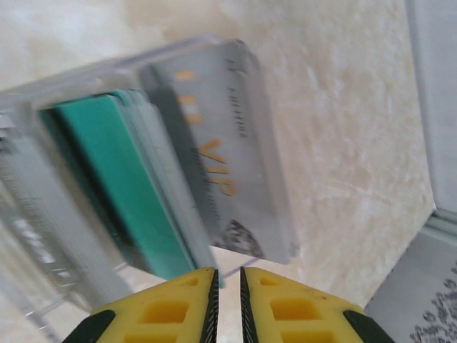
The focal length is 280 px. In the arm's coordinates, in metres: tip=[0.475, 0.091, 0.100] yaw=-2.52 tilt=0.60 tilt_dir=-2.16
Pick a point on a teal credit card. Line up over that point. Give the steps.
Teal credit card: pixel (89, 132)
Going straight down, the gripper lands at: (200, 253)
Offset right in the image ~ -0.034 m
Offset up in the image ~ 0.047 m
Image right, in the arm's axes = (cos(yaw), sin(yaw)) = (cos(-2.52), sin(-2.52)) = (-0.813, -0.582)
Image up, in the arm's axes = (-sin(yaw), cos(yaw)) = (0.582, -0.813)
Move = offset right * image right + offset up * image up = -0.034 * (-0.813, -0.582) + 0.047 * (0.582, -0.813) = (0.055, -0.018) m
Target = tip + move = (0.475, 0.091) + (0.055, -0.018) = (0.530, 0.073) m
Length of the move = sqrt(0.055**2 + (-0.018)**2) = 0.058 m
Already lined up (within 0.02 m)? 0.058 >= 0.02, so no
